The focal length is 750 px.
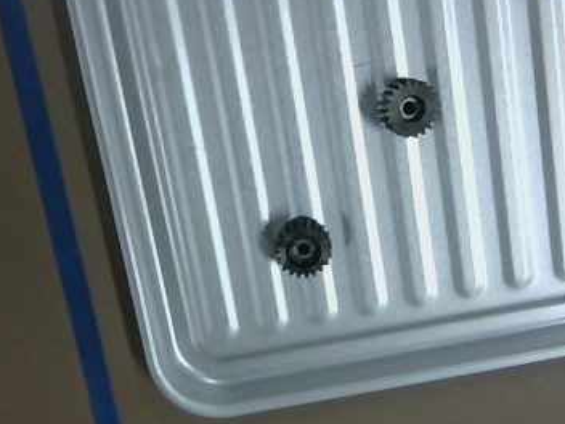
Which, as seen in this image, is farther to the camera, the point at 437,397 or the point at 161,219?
the point at 437,397

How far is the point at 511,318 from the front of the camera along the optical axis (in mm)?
303

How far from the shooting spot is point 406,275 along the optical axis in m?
0.298

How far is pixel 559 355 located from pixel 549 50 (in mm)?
121

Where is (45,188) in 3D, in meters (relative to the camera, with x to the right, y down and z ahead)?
(-0.090, -0.009, 0.286)

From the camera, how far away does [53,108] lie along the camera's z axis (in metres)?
0.279

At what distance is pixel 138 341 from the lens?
0.302 meters

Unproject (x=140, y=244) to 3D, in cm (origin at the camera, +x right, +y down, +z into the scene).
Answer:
(-5.5, 1.3, 29.0)

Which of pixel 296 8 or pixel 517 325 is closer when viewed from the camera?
pixel 296 8

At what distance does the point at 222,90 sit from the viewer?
0.915 feet

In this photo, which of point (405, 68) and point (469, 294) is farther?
point (469, 294)

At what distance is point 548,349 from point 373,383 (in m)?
0.072

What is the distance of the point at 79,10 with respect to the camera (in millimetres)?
263

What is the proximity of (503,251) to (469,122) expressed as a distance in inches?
2.12

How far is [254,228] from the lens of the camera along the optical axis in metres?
0.291

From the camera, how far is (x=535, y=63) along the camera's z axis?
11.01 inches

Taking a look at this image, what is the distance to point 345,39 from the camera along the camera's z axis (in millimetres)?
275

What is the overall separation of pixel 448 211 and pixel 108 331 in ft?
0.469

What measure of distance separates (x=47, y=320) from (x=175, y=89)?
0.105 m

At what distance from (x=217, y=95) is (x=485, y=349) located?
0.147 meters

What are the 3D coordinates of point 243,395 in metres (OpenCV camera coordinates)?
(-0.016, 0.074, 0.303)
